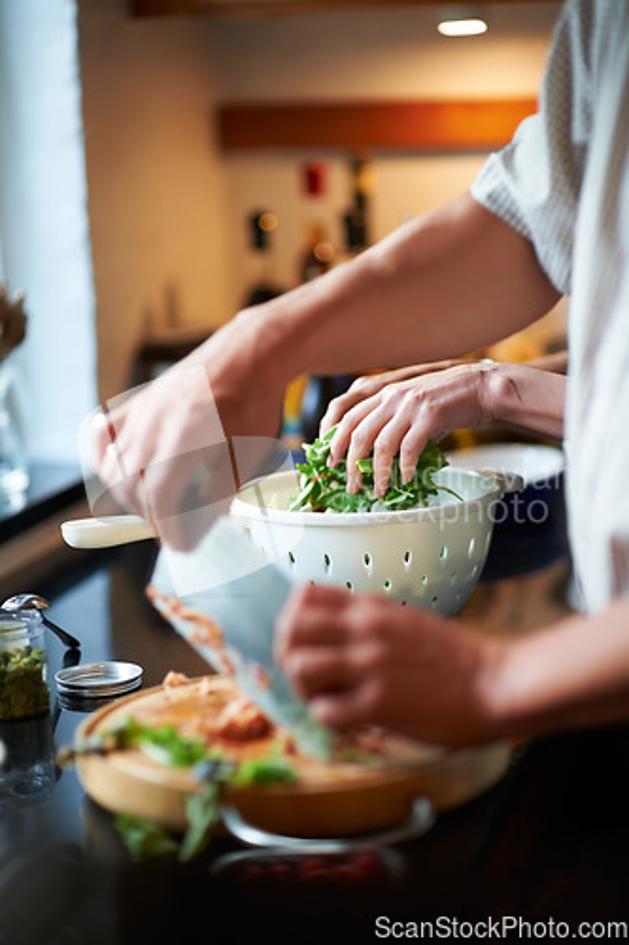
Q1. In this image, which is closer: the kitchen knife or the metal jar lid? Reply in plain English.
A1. Of the kitchen knife and the metal jar lid, the shallower in depth is the kitchen knife.

